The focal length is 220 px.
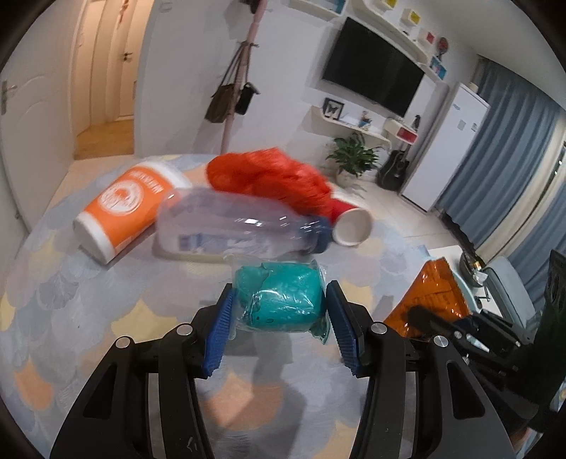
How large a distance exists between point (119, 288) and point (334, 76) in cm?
181.6

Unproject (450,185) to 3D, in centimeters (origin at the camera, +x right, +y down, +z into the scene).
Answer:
(213.7, -62.3, 213.6)

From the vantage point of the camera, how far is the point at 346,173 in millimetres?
1906

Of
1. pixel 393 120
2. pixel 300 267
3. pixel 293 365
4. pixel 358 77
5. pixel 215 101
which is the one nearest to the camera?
pixel 300 267

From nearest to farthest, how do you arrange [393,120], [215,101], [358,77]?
[215,101]
[358,77]
[393,120]

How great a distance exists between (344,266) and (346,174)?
1844 millimetres

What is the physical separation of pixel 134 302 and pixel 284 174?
0.556 feet

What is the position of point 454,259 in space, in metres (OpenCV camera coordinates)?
(1.026, 0.154, 1.014)

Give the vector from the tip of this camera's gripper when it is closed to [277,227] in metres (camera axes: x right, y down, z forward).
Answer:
(-0.005, -0.040, 0.057)

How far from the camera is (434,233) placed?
2057 mm

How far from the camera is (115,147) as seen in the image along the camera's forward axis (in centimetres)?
150.1

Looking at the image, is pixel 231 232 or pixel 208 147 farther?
pixel 208 147

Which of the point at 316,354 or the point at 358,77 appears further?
the point at 358,77

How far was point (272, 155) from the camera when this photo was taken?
0.191m

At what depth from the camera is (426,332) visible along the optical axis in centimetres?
12.6

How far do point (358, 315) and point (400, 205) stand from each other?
2.527m

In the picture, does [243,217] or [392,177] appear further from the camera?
[392,177]

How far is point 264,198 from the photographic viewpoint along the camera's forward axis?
0.196 meters

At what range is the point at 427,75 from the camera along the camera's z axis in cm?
147.1

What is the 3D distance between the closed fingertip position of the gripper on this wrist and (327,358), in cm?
8.8

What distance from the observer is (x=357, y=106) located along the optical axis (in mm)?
1637

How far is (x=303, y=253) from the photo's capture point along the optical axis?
0.229 metres

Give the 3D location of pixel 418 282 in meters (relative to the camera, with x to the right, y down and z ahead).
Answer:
(0.122, 0.044, 0.167)

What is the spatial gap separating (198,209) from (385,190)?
261.8cm

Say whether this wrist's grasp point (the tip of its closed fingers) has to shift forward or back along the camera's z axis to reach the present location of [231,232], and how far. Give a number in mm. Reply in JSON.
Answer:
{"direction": "forward", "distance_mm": 42}

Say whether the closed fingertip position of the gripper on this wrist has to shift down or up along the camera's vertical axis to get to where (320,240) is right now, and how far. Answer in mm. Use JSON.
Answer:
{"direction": "up", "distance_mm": 29}

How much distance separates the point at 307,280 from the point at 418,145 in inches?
112.48
